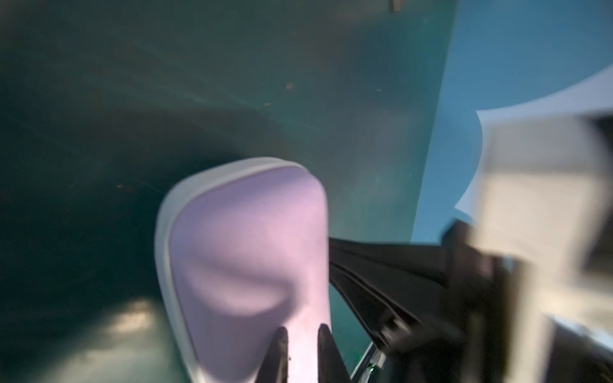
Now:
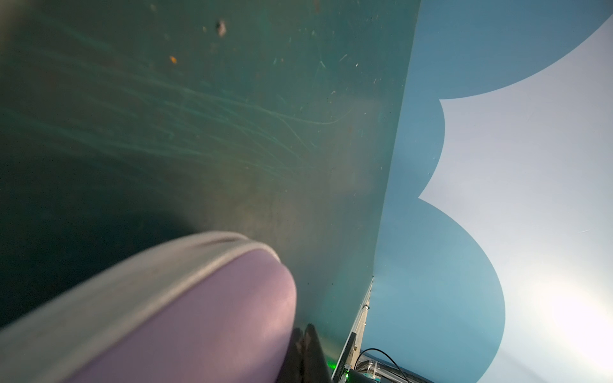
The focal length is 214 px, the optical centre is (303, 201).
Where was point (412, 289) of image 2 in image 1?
hidden
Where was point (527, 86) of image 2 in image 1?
[558, 102]
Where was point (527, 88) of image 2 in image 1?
[557, 104]
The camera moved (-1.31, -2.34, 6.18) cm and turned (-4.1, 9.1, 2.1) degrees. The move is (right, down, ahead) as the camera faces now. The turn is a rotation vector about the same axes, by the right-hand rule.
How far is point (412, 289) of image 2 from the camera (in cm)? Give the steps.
In image 1: hidden, so can't triangulate
Depth by eye ≈ 56.5 cm
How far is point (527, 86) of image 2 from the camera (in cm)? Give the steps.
In image 1: (558, 102)
Lens distortion: small, but non-square pixels can throw off triangulation
Depth by eye ≈ 40.0 cm
